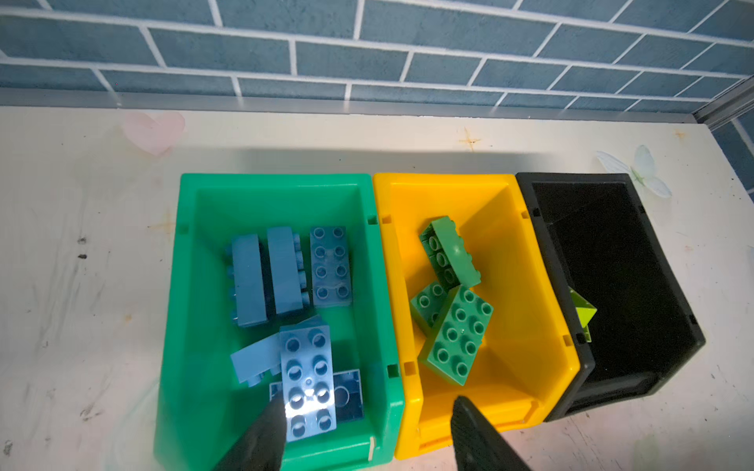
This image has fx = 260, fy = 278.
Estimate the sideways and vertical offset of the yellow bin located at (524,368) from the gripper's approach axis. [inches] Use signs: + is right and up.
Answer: (4.9, -3.0)
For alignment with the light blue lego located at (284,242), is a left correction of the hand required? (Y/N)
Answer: Y.
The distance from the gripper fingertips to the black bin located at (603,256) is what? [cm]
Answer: 28.7
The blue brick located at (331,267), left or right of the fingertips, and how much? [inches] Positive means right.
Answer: -1.1
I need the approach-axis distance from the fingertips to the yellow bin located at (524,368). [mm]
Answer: 85
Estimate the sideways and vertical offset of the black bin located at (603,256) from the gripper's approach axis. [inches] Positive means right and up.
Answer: (9.2, -1.0)
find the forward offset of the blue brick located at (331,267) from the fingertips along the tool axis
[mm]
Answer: 132
